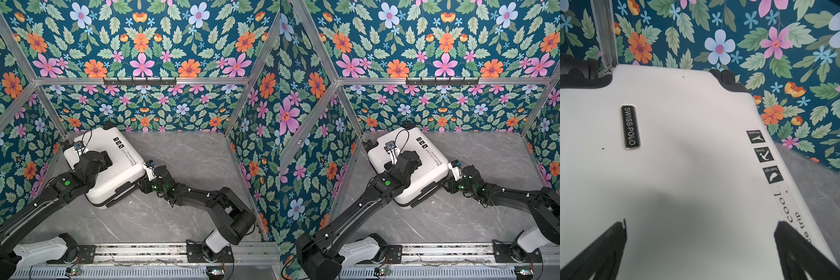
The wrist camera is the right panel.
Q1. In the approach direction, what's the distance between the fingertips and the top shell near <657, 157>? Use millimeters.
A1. 93 millimeters

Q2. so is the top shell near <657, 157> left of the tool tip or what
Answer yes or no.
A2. Yes

